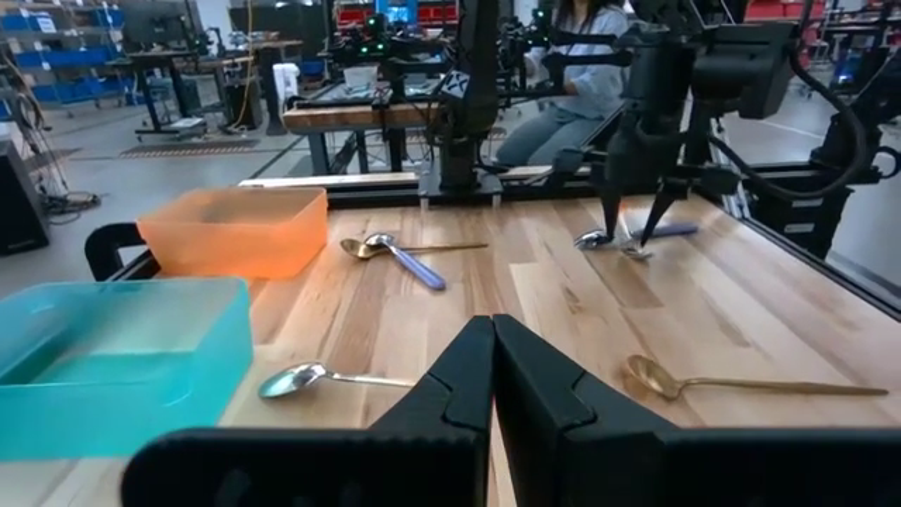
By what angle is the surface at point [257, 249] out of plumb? 1°.
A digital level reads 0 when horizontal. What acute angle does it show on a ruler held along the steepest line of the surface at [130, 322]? 83°.
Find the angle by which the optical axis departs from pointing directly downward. 63°.
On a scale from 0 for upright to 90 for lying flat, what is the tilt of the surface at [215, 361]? 6°.
